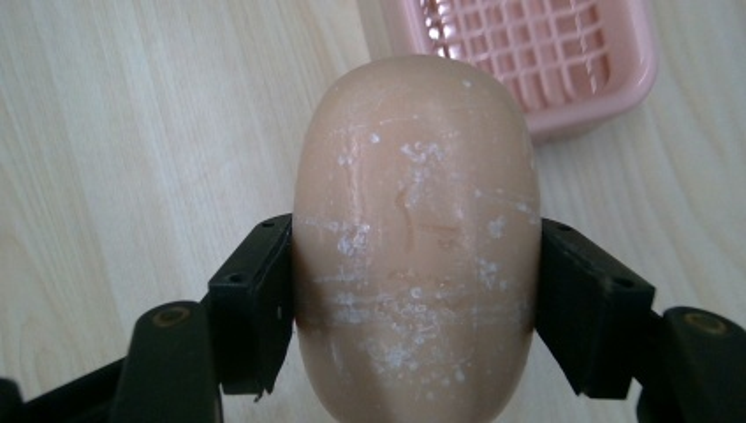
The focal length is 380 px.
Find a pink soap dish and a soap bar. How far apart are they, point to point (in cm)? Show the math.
Pink soap dish: pixel (565, 48), depth: about 15.0 cm
Soap bar: pixel (417, 230), depth: about 6.9 cm
Offset in the image plane: about 9.6 cm
Depth offset = 15.0 - 6.9 = 8.1 cm
Straight-line distance = sqrt(offset in the image plane^2 + depth offset^2) = sqrt(9.6^2 + 8.1^2) = 12.6 cm
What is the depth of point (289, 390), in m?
0.162
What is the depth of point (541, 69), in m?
0.149
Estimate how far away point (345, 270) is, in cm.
7.2
